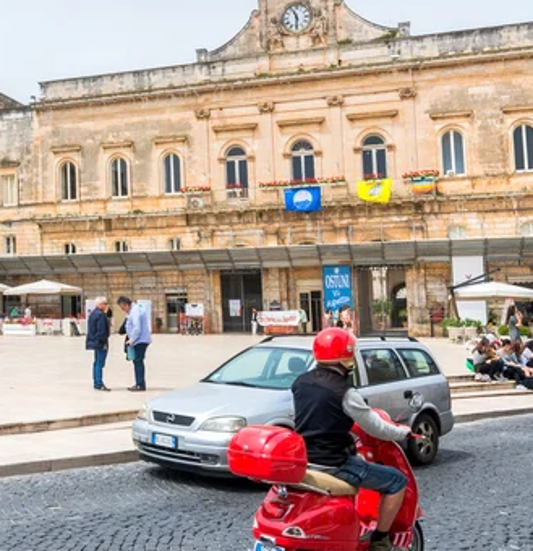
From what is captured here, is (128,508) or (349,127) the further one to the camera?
(349,127)

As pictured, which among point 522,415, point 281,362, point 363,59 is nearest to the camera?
point 281,362

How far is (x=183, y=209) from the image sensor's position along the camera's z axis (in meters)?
38.2

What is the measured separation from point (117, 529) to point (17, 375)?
1165 centimetres

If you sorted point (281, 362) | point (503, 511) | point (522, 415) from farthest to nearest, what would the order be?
1. point (522, 415)
2. point (281, 362)
3. point (503, 511)

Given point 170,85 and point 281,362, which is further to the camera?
point 170,85

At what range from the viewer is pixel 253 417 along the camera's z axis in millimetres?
7197

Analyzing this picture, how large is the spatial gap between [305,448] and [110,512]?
9.38 ft

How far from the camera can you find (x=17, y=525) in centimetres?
586

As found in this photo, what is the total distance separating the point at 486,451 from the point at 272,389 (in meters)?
3.39

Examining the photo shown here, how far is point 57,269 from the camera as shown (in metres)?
38.5

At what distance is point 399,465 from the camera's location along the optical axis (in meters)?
4.77

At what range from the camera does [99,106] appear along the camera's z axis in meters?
39.8

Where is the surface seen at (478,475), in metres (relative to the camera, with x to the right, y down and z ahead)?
(2.25, 2.13, 7.99)

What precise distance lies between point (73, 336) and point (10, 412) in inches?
897

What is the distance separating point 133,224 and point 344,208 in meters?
11.0

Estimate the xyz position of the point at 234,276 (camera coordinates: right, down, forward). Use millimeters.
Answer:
(-1650, 44, 37624)

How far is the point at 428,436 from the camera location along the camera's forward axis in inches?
345

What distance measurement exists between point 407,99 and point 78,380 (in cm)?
2562

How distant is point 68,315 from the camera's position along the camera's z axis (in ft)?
130

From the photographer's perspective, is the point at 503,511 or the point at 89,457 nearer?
the point at 503,511

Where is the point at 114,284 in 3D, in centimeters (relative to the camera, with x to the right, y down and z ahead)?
(-791, 46, 3843)

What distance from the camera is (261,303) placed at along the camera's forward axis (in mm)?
37092
